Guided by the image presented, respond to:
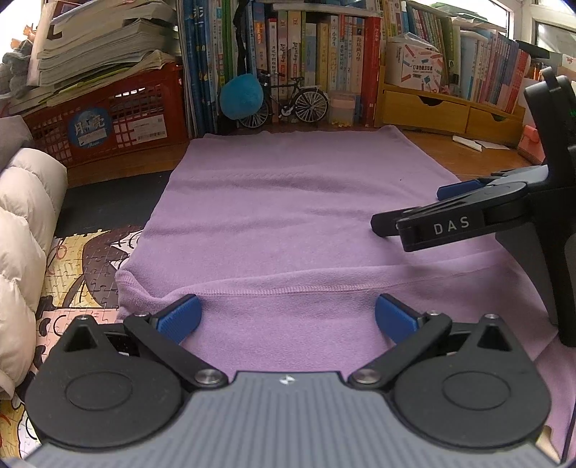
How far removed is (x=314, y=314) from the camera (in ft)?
0.49

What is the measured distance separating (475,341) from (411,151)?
1.181 ft

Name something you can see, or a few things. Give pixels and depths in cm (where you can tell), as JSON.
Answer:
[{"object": "purple fleece garment", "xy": [280, 216], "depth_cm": 23.0}, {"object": "white puffer jacket", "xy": [21, 230]}, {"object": "red crate", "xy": [115, 118], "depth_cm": 36.0}]

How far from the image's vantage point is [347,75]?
1.476 ft

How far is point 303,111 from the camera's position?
460 millimetres

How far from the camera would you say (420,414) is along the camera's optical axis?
43 millimetres

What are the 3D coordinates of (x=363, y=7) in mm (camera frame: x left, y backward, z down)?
(-149, -382, -455)

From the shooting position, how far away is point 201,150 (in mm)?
350

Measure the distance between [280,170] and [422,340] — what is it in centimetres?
25.0

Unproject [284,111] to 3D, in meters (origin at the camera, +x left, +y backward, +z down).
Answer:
(0.009, -0.457, -0.225)

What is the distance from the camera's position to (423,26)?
41.0 cm

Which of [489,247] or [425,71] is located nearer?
[489,247]

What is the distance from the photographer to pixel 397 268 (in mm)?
166

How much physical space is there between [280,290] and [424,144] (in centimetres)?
41.6

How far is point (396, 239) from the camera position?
0.667 ft

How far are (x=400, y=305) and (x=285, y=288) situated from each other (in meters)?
0.07

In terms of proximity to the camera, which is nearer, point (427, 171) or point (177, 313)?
point (177, 313)

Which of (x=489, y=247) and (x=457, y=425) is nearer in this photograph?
(x=457, y=425)
